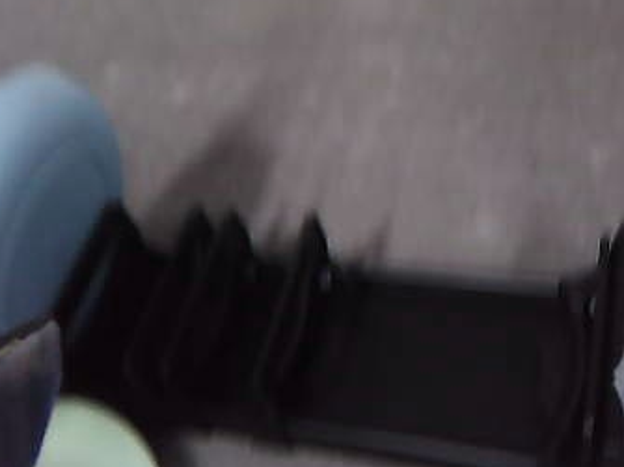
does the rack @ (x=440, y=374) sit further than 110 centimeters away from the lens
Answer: No
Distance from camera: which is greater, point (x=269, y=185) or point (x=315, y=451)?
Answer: Point (x=269, y=185)
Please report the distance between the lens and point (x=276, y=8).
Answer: 70.6 centimeters
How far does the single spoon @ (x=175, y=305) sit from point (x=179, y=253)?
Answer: I can't tell, because I don't see any single spoon.
